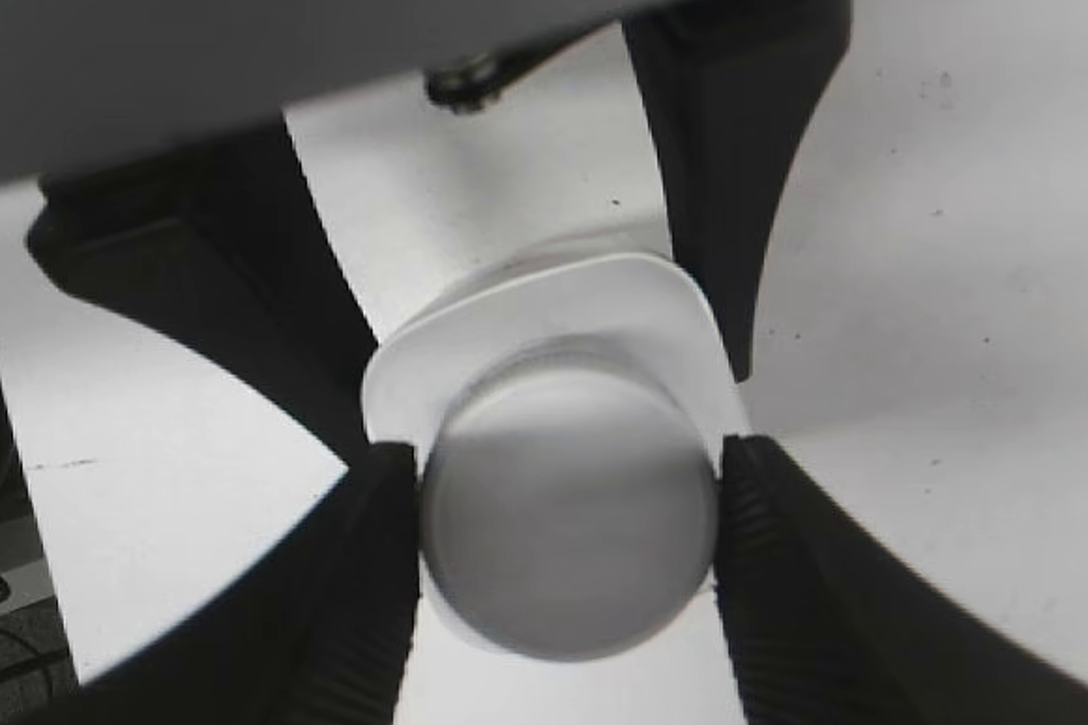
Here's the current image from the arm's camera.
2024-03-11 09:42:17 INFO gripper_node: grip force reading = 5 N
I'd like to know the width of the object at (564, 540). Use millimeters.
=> 37 mm
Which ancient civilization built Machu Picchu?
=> The Inca
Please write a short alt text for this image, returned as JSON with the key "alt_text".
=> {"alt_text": "Black gripper fingers on either side of a round pale grey object above a white surface"}
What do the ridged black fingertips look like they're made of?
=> They look like they're made of black rubber or plastic.
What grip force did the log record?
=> The log recorded a grip force of 5 N.
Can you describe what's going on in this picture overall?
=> Dark gripper fingers close in from both sides on a round, pale grey object with a smooth face. A white, rounded-edged piece sits just behind it, and the surface beyond is white with a few small dark specks. A dark, blurry shape fills the upper left corner.
